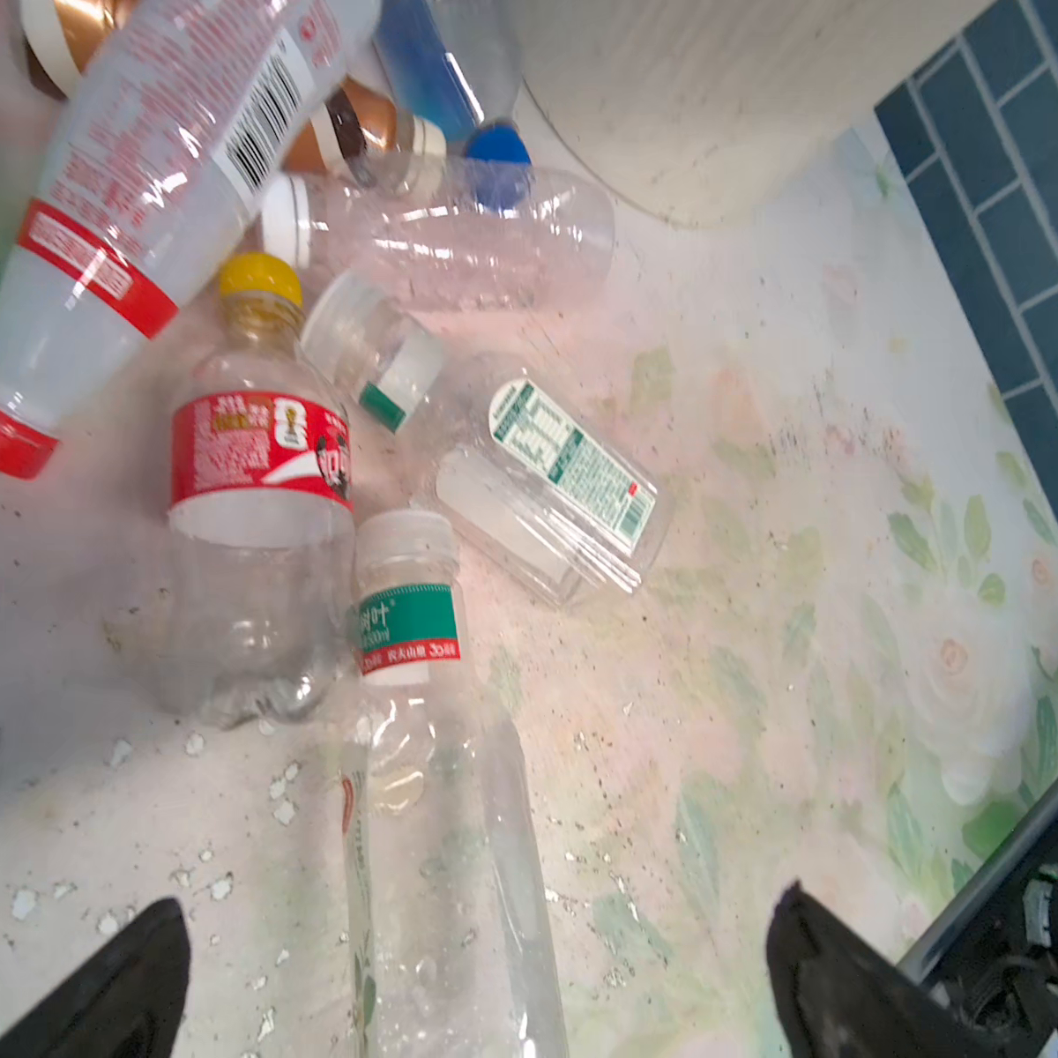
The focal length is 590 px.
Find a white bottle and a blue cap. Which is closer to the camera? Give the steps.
White bottle: at (507, 460), depth ~ 22.5 cm
Blue cap: at (495, 145), depth ~ 28.5 cm
Compare the depths: 22.5 < 28.5
Closer to the camera: white bottle
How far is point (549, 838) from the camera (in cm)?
26.3
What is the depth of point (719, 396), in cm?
36.7
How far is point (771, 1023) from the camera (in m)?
0.288
